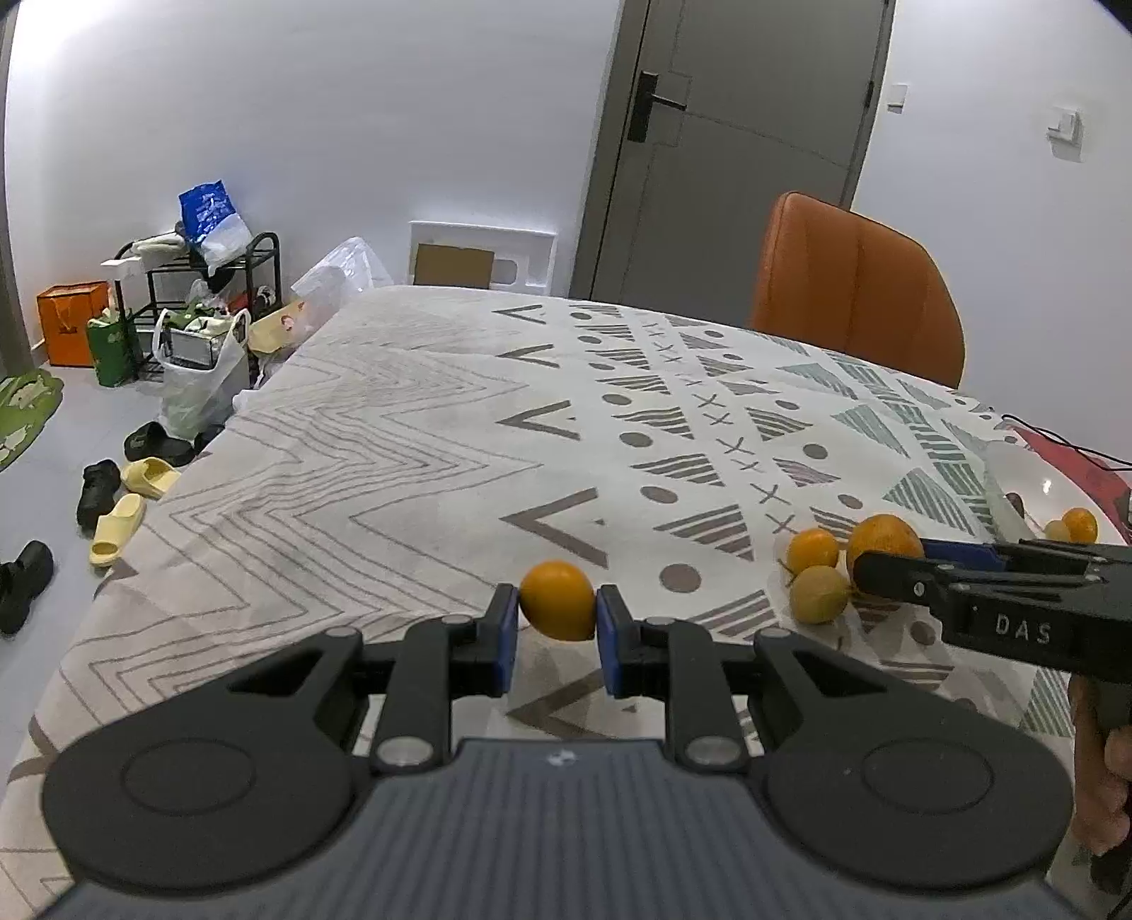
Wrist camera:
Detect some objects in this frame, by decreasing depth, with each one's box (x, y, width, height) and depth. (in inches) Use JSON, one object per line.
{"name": "black metal rack", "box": [114, 231, 168, 149], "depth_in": 57.3}
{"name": "white plastic bag", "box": [292, 237, 101, 108], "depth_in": 54.0}
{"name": "white plastic bag", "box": [153, 310, 97, 131], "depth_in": 50.4}
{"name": "blue and white bag", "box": [180, 181, 73, 96], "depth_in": 50.1}
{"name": "gray door", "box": [593, 0, 294, 326], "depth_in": 49.7}
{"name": "black shoe", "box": [124, 422, 72, 45], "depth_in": 47.8}
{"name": "yellow slipper", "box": [122, 457, 59, 43], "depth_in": 44.7}
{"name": "brown leather chair", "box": [751, 192, 214, 195], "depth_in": 27.9}
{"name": "green-yellow fruit", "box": [790, 565, 60, 59], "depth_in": 7.8}

